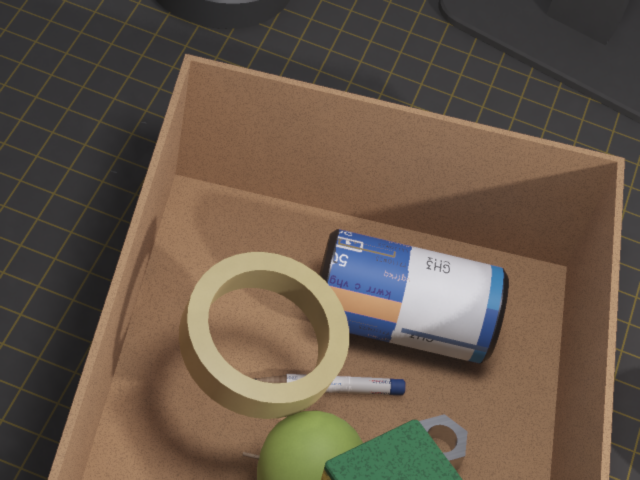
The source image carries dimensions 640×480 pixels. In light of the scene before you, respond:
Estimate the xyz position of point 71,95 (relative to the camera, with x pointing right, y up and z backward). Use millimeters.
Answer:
(-185, 107, -1115)

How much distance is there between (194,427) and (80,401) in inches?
5.87

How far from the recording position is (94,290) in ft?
3.318

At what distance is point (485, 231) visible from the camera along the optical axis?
3.520 ft

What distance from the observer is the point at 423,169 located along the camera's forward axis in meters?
1.034

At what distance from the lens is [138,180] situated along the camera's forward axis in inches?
42.36

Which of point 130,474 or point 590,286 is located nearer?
point 130,474

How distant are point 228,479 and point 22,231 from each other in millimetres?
234

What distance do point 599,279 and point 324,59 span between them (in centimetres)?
32.4

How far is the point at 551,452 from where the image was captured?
98.8cm

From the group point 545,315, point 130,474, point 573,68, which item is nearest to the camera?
point 130,474

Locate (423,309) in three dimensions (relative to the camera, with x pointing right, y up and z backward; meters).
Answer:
(0.067, -0.045, -0.974)

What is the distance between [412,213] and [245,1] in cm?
22.6

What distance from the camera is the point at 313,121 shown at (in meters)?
1.015

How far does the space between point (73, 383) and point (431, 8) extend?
0.467 metres

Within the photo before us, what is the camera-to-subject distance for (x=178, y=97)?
3.176ft

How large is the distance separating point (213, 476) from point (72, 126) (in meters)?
0.303

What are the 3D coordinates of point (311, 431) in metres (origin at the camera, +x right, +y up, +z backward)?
(-0.005, -0.113, -0.886)

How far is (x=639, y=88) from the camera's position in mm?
1206

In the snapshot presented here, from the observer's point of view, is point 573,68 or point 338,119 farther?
point 573,68

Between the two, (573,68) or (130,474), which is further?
(573,68)

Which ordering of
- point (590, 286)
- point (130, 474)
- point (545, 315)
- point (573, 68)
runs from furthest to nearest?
point (573, 68) > point (545, 315) > point (590, 286) > point (130, 474)

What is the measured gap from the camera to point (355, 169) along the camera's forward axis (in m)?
1.045
